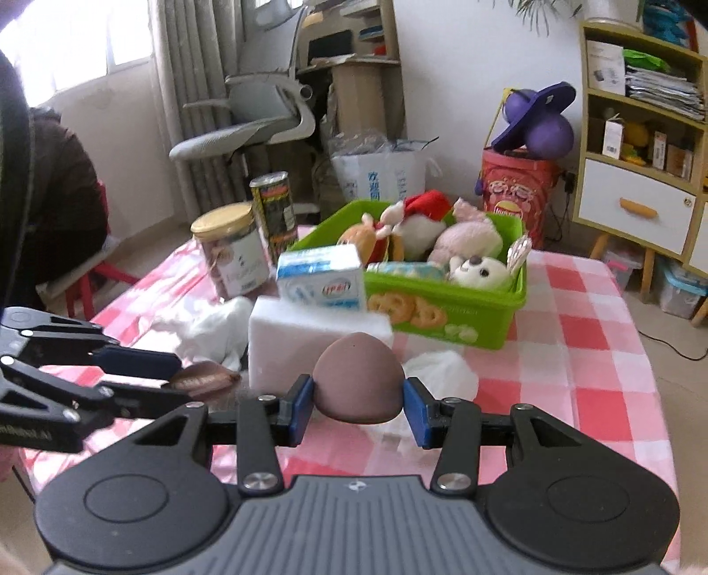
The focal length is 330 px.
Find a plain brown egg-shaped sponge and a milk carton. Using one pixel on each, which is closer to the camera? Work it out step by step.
Plain brown egg-shaped sponge: pixel (356, 376), depth ≈ 13.1 cm
Milk carton: pixel (323, 283), depth ≈ 23.7 cm
Compare the depths: 13.1 < 23.7
Closer to the camera: plain brown egg-shaped sponge
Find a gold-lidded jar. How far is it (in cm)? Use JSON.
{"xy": [235, 252], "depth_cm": 36.8}
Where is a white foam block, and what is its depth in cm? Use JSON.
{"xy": [283, 345], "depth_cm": 22.3}
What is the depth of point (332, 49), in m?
1.366
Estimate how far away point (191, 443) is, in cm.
6.6
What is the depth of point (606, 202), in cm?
68.7
